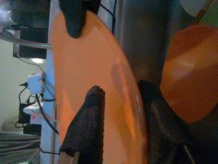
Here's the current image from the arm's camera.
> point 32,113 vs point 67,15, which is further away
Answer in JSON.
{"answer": "point 32,113"}
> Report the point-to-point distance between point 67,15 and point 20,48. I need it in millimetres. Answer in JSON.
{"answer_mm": 504}
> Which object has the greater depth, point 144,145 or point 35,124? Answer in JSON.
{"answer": "point 35,124"}
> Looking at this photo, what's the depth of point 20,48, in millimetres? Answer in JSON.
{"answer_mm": 528}
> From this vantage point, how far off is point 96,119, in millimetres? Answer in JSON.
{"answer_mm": 68}
